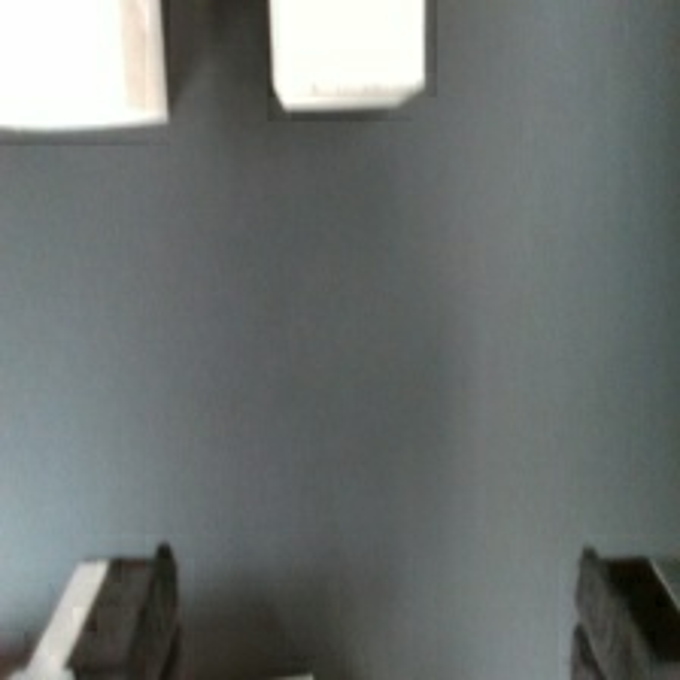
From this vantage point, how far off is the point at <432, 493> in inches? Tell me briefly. From where the picture was taken, the point at <432, 493> is about 6 inches away.
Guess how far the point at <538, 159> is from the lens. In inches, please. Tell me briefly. Measured from the camera, the point at <538, 159> is 5 inches away.
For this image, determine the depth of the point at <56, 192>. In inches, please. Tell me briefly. From where the picture was taken, the point at <56, 192> is about 5 inches away.
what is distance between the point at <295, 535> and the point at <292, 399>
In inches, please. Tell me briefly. As the crow flies, the point at <295, 535> to the point at <292, 399> is 1 inch.
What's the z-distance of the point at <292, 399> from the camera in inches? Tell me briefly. In this image, the depth of the point at <292, 399> is roughly 5 inches.
